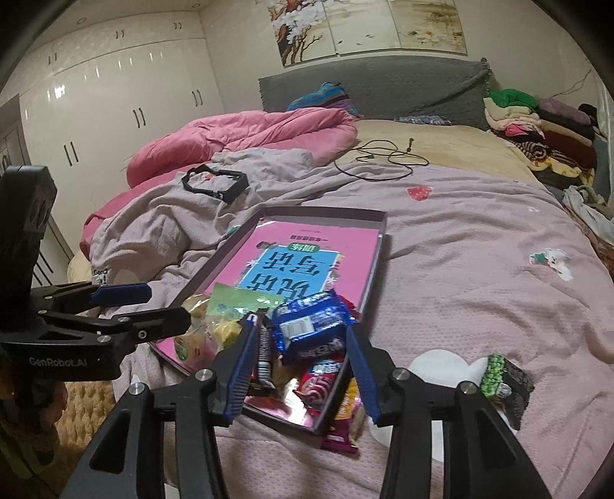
Is the blue packet located at x=312, y=324 narrow enough for a 0.05 m grip?
No.
Measured from the camera's view, what's the offset of the green packet located at x=229, y=304 from the blue packet located at x=312, y=324 in left/right, up/down and forward/back?
Left: 0.085 m, up: 0.008 m, forward: 0.051 m.
